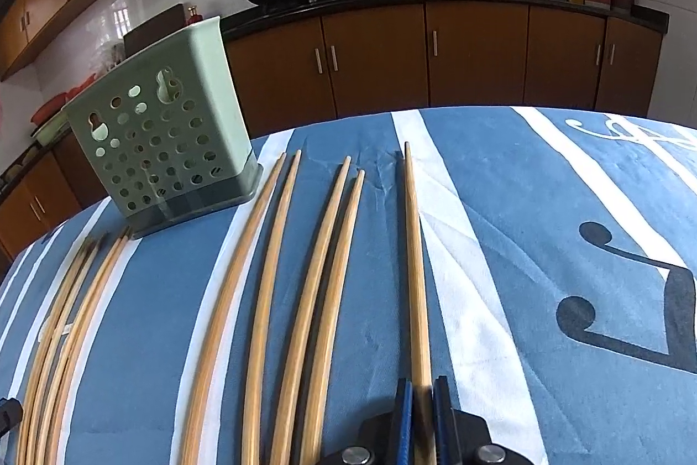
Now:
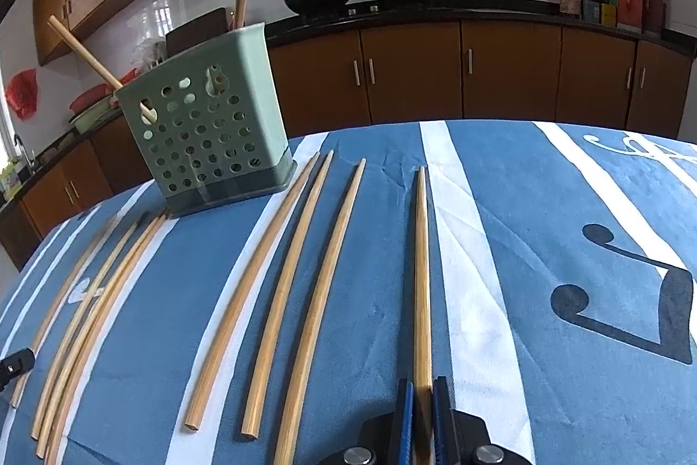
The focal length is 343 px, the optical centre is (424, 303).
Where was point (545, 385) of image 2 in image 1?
[559, 413]
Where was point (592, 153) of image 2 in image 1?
[576, 140]
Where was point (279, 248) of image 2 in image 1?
[253, 266]
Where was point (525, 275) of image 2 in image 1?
[526, 287]
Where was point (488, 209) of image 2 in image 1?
[477, 211]
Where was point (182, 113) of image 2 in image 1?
[134, 125]
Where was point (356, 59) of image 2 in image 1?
[317, 47]
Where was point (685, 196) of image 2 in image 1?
[674, 184]
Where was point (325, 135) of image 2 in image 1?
[290, 133]
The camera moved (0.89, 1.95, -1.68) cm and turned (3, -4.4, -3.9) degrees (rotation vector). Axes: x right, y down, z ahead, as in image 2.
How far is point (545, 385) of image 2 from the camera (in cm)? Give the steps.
Same point in image 1: (559, 413)
Lens distortion: too large to triangulate
Depth ~ 13.2 cm
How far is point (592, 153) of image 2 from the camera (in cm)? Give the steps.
Same point in image 1: (576, 140)
Lens distortion: too large to triangulate
Depth ~ 28.7 cm
